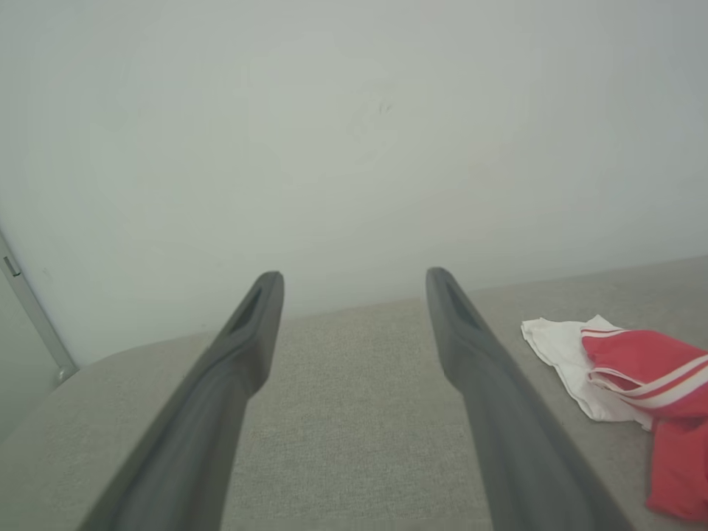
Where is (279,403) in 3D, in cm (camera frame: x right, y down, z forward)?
(-7.0, 13.0, 34.7)

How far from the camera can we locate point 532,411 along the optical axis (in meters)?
0.06

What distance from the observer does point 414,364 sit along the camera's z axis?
36.3cm

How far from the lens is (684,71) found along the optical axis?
0.53 metres

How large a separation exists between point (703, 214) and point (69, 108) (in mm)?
1106

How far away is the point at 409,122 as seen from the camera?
56.3 cm

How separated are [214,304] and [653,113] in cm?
83.7

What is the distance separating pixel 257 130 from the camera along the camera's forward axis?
566mm

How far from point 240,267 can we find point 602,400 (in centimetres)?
55.9

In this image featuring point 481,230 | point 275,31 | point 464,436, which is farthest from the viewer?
point 481,230

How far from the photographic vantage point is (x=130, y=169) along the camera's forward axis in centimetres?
58.4

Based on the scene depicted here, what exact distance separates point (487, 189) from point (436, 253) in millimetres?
140

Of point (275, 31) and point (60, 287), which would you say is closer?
point (275, 31)

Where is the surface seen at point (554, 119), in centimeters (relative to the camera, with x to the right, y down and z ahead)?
(32.7, -23.9, 56.1)

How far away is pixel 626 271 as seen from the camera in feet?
1.59

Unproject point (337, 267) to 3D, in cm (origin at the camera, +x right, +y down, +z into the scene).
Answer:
(-3.0, 0.3, 65.5)

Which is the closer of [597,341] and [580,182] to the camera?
[597,341]

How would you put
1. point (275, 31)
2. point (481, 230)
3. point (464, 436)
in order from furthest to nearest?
point (481, 230)
point (275, 31)
point (464, 436)

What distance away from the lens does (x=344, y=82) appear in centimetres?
54.1

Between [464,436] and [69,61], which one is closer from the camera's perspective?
[464,436]

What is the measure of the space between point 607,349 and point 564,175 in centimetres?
39.5

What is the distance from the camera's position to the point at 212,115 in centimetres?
55.6

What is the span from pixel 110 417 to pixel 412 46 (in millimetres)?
609
